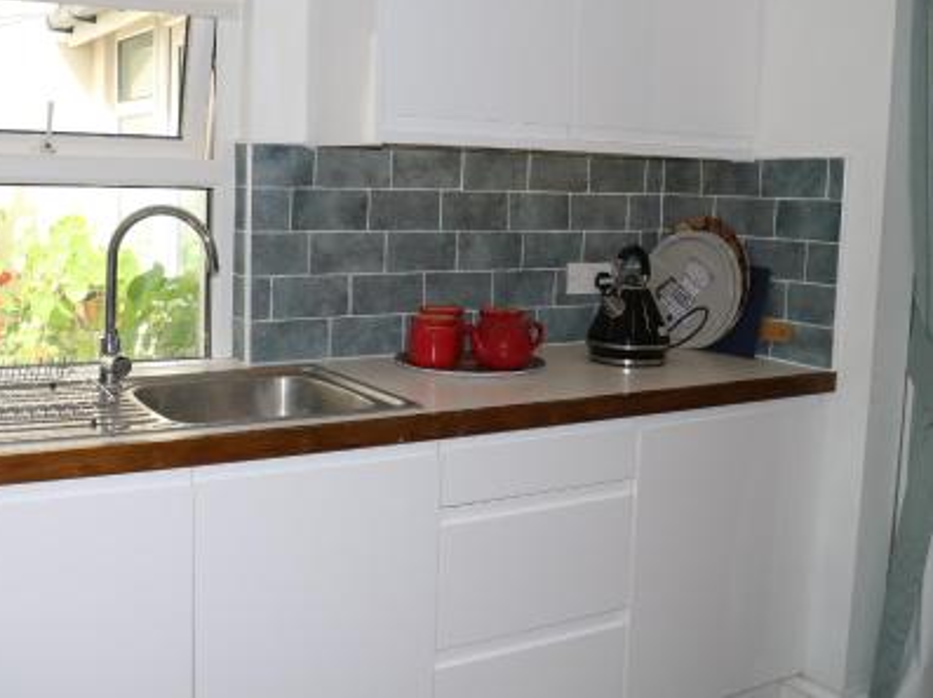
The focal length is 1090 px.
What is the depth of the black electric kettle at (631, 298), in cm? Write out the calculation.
Edge pixels: (625, 245), (654, 365)
Actual span: about 31.3 cm
Apparent span = sqrt((654 - 625)^2 + (365 - 245)^2) = 123 px
Distance = focal length * actual span / apparent span = 1090 * 31.3 / 123 = 277.4 cm
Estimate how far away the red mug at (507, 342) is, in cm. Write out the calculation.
Edge pixels: (470, 338), (544, 338)
Actual span: about 17.8 cm
Apparent span = 544 - 470 = 74 px
Distance = focal length * actual span / apparent span = 1090 * 17.8 / 74 = 262.2 cm
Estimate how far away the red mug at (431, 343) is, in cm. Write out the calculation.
Edge pixels: (406, 340), (463, 340)
Actual span: about 13.9 cm
Apparent span = 463 - 406 = 57 px
Distance = focal length * actual span / apparent span = 1090 * 13.9 / 57 = 265.8 cm
